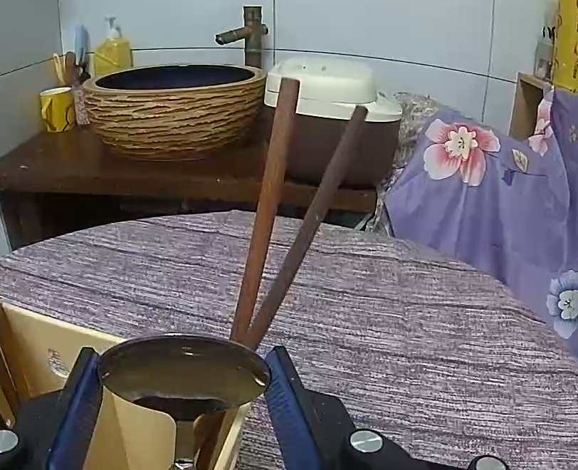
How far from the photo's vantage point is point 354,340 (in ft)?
1.330

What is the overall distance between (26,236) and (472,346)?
2.807 ft

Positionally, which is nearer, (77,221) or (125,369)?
(125,369)

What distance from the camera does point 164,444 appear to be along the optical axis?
0.196 metres

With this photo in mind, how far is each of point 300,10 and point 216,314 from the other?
0.873 metres

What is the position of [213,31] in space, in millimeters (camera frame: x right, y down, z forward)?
(-172, -524, 1031)

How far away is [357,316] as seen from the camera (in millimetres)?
438

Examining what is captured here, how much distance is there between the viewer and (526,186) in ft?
2.323

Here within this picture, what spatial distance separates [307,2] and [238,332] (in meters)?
1.042

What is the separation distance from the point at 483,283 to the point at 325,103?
13.49 inches

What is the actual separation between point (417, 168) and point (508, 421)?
0.484 meters

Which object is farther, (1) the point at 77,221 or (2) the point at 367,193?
(1) the point at 77,221

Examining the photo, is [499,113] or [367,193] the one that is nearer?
[367,193]

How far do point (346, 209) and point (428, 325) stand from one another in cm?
34.1

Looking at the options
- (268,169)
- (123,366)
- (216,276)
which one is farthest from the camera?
(216,276)

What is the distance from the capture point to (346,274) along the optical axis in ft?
1.643

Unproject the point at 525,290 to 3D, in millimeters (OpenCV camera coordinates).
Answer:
(435, 92, 706)

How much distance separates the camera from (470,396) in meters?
0.349

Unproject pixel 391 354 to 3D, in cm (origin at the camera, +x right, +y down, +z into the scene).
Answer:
(9.9, 10.8, 39.2)

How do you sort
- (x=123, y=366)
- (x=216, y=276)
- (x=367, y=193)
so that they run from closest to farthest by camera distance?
1. (x=123, y=366)
2. (x=216, y=276)
3. (x=367, y=193)

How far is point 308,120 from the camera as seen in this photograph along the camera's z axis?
0.656 metres

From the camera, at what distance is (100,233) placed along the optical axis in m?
0.539

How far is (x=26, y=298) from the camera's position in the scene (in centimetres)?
40.9
